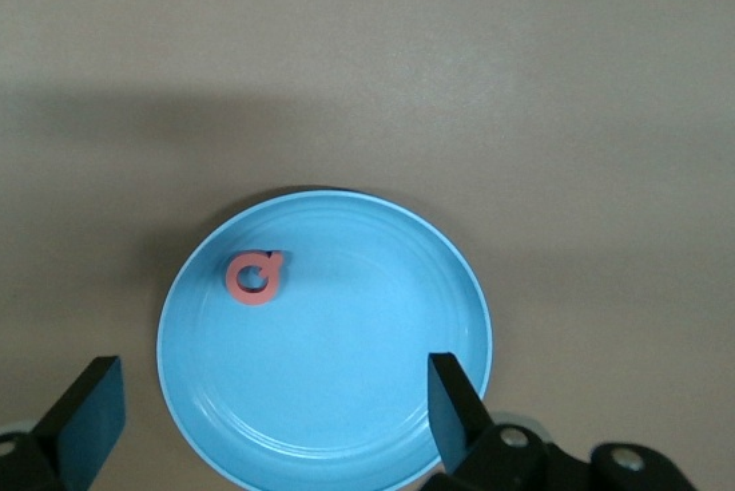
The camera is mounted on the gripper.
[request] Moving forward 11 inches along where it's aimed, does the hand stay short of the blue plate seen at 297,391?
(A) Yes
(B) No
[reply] B
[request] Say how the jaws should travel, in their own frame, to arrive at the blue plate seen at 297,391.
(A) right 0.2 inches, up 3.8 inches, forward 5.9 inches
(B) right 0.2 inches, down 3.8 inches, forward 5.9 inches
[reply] B
